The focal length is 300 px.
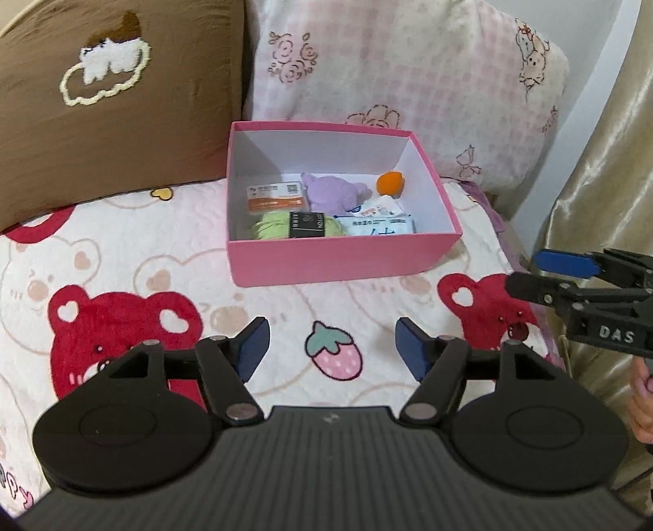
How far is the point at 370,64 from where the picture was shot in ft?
1.240

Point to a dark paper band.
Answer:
[296,227]

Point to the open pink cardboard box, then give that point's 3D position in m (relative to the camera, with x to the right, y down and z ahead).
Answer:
(343,262), at (0.015, 0.010, 0.365)

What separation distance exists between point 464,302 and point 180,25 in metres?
0.558

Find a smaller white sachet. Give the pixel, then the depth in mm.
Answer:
(378, 208), 469 mm

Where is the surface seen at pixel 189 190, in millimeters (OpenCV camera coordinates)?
(-223, -100, 441)

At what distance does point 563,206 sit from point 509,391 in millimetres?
740

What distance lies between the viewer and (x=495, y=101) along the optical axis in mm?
437

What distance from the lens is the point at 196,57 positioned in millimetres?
306

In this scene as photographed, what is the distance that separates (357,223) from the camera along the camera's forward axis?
0.423 metres

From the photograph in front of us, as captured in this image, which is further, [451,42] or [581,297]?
[451,42]

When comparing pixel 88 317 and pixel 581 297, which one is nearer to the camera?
pixel 581 297

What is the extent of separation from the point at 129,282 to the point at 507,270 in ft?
1.951

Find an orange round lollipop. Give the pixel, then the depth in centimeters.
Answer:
[390,183], 48.7 centimeters

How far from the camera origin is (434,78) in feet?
1.332

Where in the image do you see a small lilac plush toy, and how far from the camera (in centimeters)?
(333, 192), 44.9 centimeters

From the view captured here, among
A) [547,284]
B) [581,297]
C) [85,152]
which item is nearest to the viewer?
[581,297]

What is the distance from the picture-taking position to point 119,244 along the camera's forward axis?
0.367 metres

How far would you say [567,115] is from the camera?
2.157 feet

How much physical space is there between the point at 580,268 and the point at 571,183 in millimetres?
566

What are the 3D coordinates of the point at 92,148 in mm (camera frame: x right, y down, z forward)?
(-343, -150, 320)

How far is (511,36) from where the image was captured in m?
0.346
